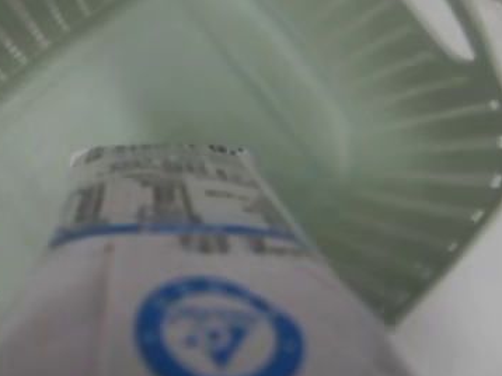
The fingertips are 17.2cm off the tabletop.
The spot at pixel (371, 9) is 5.3cm above the tabletop.
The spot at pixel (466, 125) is 5.0cm above the tabletop.
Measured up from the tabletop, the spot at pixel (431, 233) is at 5.2cm.
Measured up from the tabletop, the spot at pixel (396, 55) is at 4.6cm.
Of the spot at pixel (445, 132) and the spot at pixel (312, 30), the spot at pixel (445, 132) is higher.
